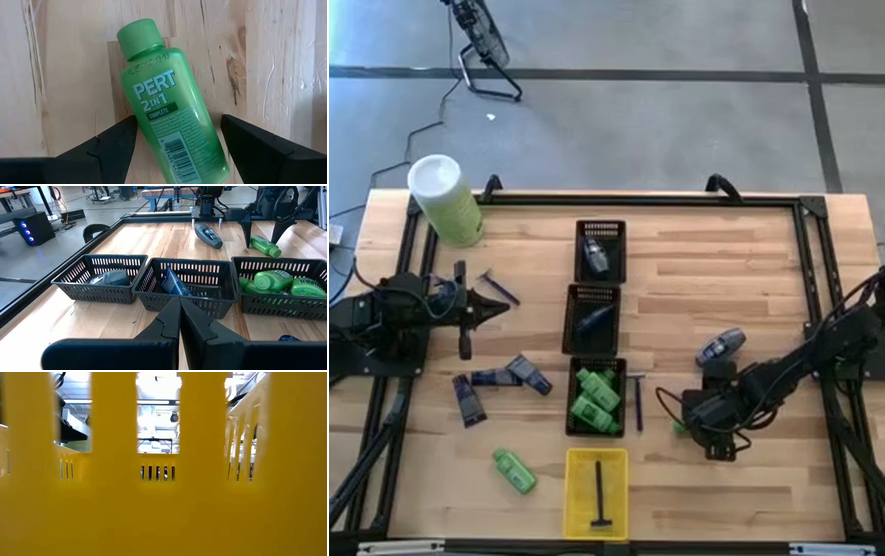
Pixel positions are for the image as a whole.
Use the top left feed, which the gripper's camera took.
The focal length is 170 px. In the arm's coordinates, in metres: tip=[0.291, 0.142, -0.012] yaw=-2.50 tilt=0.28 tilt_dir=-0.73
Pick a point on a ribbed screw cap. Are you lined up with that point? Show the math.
Ribbed screw cap: pixel (140, 39)
Where the gripper would land: (182, 120)
Error right in the picture ≈ -0.022 m
Error up in the picture ≈ 0.047 m
Picture right, in the arm's axes = (cos(yaw), sin(yaw)) = (cos(-2.50), sin(-2.50)) = (-0.801, -0.598)
Picture up, in the arm's axes = (-sin(yaw), cos(yaw)) = (0.598, -0.801)
Move = error right × picture right + error up × picture up = -0.022 × (-0.801, -0.598) + 0.047 × (0.598, -0.801) = (0.046, -0.024) m
Target = tip + move = (0.291, 0.142) + (0.046, -0.024) = (0.337, 0.118) m
Distance to move = √(0.046² + (-0.024)²) = 0.052 m
Lined up (within 0.02 m)? 0.052 ≥ 0.02, so no
